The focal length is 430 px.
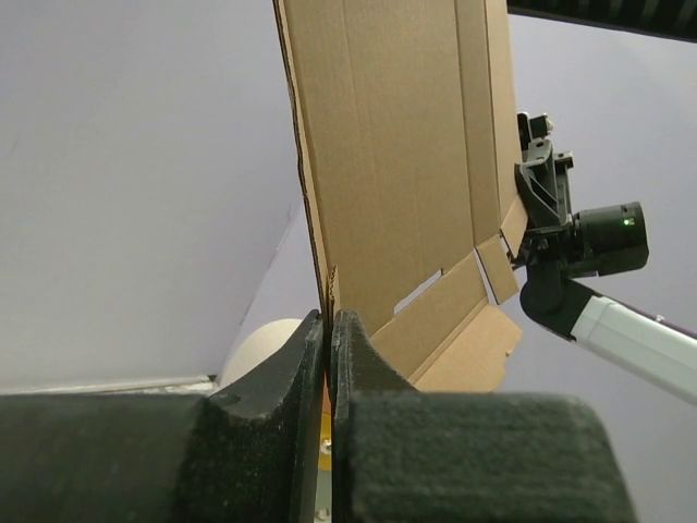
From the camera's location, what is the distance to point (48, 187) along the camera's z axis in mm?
532

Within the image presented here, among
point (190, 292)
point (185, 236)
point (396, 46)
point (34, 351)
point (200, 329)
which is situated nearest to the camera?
point (396, 46)

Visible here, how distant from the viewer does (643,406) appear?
2.103ft

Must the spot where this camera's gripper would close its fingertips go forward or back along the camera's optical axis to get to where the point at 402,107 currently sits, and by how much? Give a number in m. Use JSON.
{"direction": "forward", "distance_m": 0.046}

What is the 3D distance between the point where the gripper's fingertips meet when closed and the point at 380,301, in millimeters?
41

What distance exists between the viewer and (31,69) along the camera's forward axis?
0.469 metres

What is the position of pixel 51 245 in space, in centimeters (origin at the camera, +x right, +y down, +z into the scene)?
(-40.1, -2.9, 56.3)

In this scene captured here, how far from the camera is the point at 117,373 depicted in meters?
0.740

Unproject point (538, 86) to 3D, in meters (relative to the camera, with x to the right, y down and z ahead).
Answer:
(0.333, -0.323, 0.757)

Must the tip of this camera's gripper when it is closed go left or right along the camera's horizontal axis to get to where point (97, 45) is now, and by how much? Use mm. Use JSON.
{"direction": "left", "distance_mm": 302}

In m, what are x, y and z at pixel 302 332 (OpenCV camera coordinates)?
(-0.014, 0.018, 0.118)

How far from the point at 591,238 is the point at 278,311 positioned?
26.48 inches

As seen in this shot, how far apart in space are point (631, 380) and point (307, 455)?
2.465 ft

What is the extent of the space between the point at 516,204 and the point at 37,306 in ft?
2.045

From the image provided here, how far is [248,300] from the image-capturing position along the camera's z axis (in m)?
0.959

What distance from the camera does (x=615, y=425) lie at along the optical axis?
0.653 meters

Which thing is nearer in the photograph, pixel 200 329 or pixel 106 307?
pixel 106 307

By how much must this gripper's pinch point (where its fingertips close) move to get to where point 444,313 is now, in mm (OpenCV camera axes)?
(57, 6, 81)

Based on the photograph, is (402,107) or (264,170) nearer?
(402,107)

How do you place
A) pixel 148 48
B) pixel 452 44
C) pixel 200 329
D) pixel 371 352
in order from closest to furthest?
1. pixel 371 352
2. pixel 452 44
3. pixel 148 48
4. pixel 200 329

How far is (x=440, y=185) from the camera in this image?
0.745 ft

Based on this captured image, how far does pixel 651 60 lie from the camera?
2.277 ft

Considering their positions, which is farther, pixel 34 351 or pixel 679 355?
pixel 34 351

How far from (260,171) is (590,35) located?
25.08 inches

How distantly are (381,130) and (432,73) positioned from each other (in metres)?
0.061

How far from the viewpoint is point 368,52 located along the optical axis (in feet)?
0.568

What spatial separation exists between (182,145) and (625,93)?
72.7 centimetres
